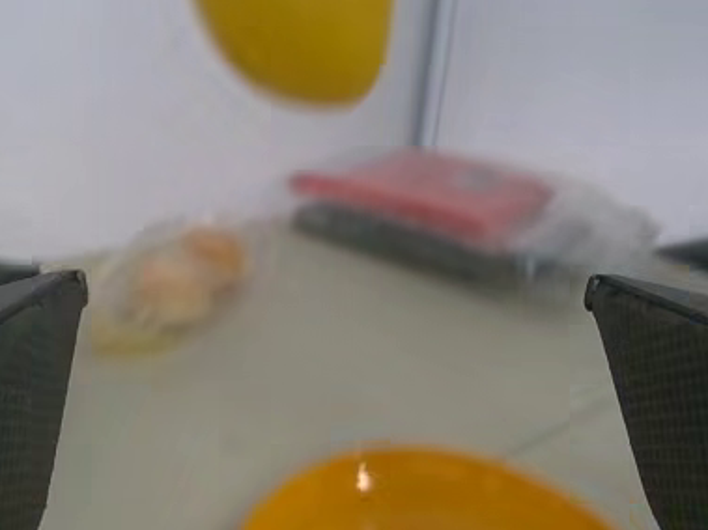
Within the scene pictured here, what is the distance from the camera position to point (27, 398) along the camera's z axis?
0.08m

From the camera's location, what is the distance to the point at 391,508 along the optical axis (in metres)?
0.39

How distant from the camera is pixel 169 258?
1.826 feet

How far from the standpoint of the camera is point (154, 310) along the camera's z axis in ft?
1.70

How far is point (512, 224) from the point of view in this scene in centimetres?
67.5

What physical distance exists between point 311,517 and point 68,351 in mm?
296

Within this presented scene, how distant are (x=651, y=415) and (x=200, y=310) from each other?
472 mm

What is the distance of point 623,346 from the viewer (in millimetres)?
101

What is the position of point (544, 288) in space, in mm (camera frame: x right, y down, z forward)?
(152, 18, 616)

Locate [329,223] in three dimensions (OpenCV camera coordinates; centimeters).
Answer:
(-2.5, -4.2, 72.7)

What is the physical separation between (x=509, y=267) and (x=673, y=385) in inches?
21.64

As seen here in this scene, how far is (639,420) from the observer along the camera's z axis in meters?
0.10

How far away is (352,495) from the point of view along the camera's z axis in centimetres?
38.5

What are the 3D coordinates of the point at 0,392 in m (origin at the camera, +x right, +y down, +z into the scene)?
(-0.035, 0.013, 0.069)

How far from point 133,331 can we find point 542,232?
366mm

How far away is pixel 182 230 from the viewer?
601 mm
